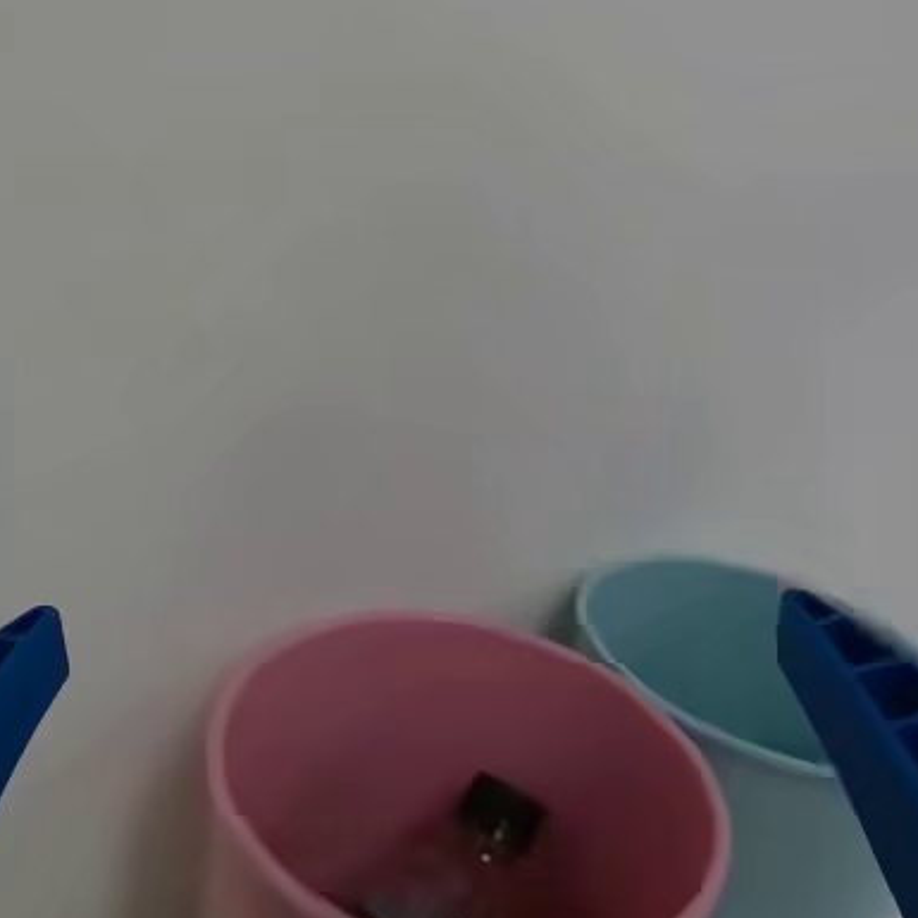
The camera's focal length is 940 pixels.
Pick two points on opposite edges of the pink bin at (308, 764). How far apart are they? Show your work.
True size: about 14.2 cm
Edges: (208, 859), (714, 901)
Apparent size = sqrt((714 - 208)^2 + (901 - 859)^2) = 508 px
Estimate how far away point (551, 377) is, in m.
0.384
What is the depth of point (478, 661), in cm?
37.1
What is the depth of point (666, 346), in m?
0.421
